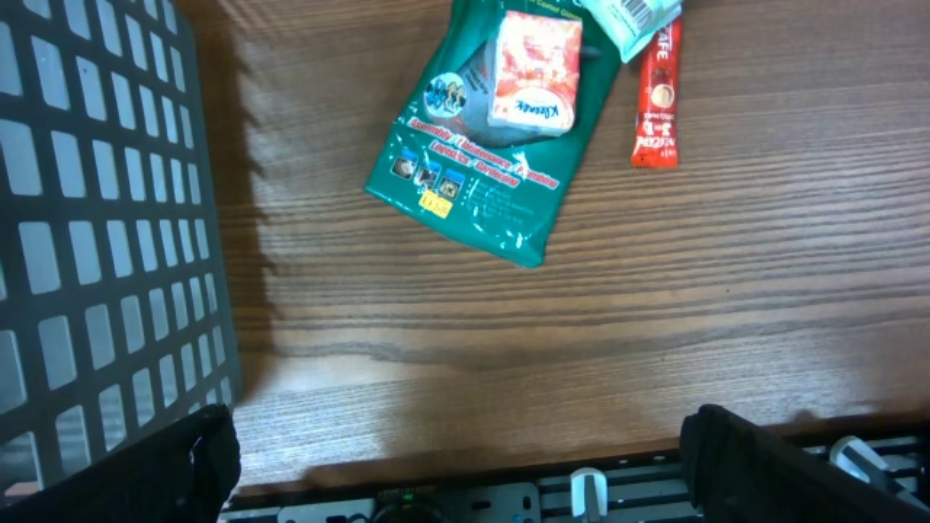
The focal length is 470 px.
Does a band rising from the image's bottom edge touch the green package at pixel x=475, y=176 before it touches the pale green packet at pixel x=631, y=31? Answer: yes
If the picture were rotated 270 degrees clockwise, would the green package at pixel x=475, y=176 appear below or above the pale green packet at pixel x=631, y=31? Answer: below
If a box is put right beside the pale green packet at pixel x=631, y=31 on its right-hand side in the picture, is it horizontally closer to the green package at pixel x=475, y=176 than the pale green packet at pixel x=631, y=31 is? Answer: no
